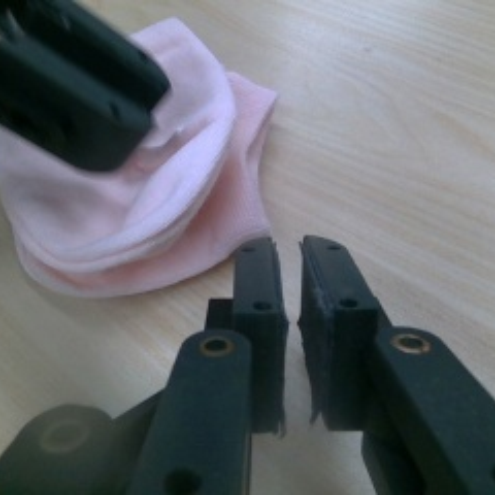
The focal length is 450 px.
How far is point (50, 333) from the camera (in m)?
0.13
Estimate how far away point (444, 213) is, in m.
0.14
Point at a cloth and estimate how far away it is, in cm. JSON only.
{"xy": [102, 254], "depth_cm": 12.0}
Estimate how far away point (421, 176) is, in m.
0.15
